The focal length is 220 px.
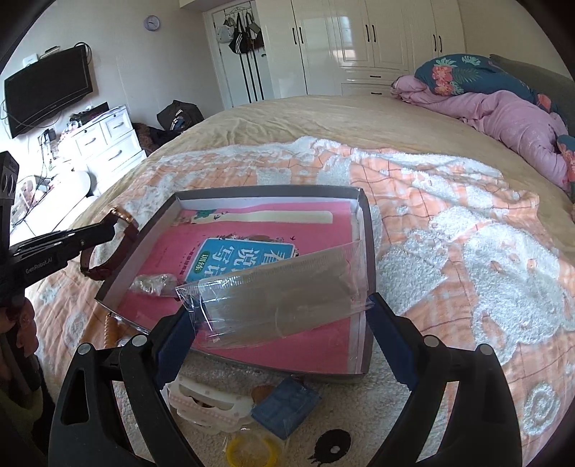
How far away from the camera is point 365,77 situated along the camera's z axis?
6.076 ft

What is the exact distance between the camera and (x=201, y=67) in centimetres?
221.7

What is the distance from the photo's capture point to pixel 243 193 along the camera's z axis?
322 millimetres

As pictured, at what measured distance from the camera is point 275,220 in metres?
0.305

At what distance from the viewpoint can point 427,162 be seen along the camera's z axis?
37.6cm

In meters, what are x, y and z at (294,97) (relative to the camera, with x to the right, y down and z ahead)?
(0.061, -0.982, 1.343)

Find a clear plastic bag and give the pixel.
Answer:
(277, 302)

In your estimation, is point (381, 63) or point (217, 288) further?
point (381, 63)

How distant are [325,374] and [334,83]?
2.663 m

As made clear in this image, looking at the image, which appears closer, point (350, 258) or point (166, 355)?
point (166, 355)

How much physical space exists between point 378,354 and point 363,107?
109.0cm

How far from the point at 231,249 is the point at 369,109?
1000mm

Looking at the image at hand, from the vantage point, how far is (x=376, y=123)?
661 mm

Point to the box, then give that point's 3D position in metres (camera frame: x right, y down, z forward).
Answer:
[367,216], at (0.093, -0.023, 0.239)

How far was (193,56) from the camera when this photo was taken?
2008mm

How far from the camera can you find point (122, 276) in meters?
0.237

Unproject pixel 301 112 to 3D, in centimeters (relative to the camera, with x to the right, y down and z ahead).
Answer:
(7.0, -54.6, 86.8)

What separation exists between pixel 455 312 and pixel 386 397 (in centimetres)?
10.3

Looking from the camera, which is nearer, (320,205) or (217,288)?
(217,288)
